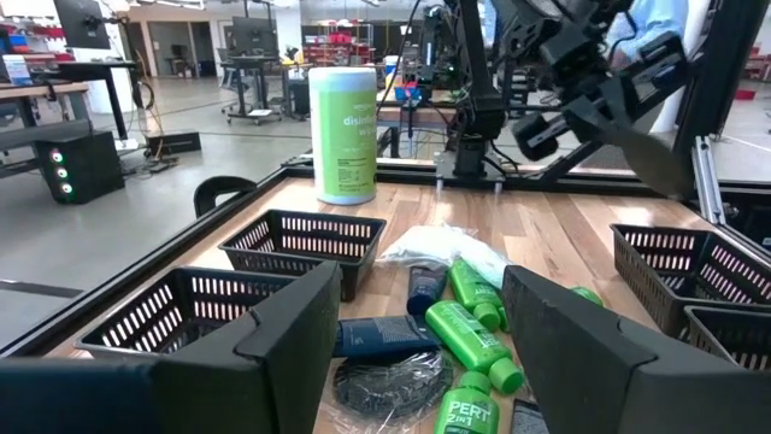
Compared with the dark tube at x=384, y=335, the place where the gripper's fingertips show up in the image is higher.
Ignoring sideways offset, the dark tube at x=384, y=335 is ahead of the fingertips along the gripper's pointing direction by 176 mm.
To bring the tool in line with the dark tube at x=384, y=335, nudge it left.
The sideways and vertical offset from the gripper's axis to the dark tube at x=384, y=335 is 13 mm to the left and 145 mm down.
